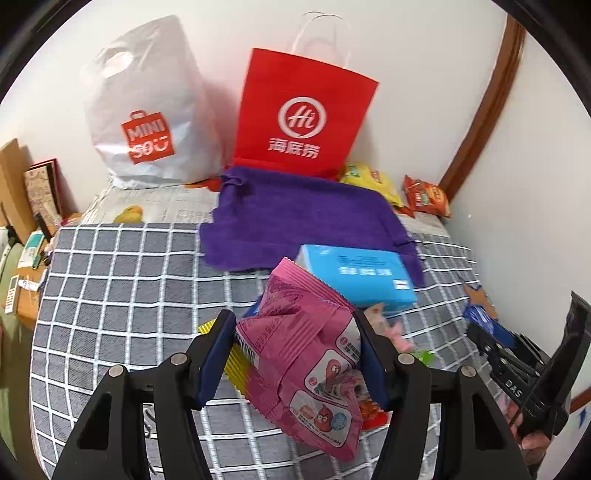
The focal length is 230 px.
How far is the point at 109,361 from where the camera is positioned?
16.9 cm

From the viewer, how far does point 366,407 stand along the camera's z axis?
191 millimetres

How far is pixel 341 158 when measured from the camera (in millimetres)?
421

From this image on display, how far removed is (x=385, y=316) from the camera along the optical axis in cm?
29.8

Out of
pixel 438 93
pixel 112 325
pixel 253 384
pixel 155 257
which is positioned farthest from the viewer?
pixel 438 93

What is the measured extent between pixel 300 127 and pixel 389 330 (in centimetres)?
36.4

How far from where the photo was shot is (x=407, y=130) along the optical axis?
502mm

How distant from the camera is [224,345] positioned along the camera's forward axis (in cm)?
9.0

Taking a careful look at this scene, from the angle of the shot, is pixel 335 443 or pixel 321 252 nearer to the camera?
pixel 335 443

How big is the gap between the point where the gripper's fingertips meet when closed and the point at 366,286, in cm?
15.8

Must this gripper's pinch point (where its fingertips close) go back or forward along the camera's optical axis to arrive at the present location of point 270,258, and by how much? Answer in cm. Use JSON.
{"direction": "forward", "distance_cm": 16.0}

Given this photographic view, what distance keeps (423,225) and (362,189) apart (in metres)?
0.208

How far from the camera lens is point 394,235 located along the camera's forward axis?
1.350 ft

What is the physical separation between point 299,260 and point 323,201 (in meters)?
0.204

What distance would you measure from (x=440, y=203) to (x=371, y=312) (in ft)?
1.783

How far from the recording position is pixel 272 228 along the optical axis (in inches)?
14.22

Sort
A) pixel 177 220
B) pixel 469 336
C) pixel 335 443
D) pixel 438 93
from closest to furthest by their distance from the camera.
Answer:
pixel 335 443 → pixel 469 336 → pixel 177 220 → pixel 438 93

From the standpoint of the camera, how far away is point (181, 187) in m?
0.383

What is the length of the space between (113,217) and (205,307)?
0.787ft

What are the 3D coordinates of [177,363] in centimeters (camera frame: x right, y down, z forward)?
(-4.0, 3.8, 6.6)

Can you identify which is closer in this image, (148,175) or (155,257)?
(155,257)

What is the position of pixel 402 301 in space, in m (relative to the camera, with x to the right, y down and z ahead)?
(0.144, 0.058, 0.267)

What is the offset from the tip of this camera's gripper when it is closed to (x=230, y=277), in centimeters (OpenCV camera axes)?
(-7.9, -0.7, 15.6)

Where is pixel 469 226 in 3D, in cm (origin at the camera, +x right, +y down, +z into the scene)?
(59.1, -10.2, 58.2)

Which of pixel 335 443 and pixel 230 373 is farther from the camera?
pixel 230 373

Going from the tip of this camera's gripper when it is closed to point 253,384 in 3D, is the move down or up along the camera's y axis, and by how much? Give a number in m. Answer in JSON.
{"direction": "down", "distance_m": 0.023}

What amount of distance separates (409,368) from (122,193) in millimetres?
484
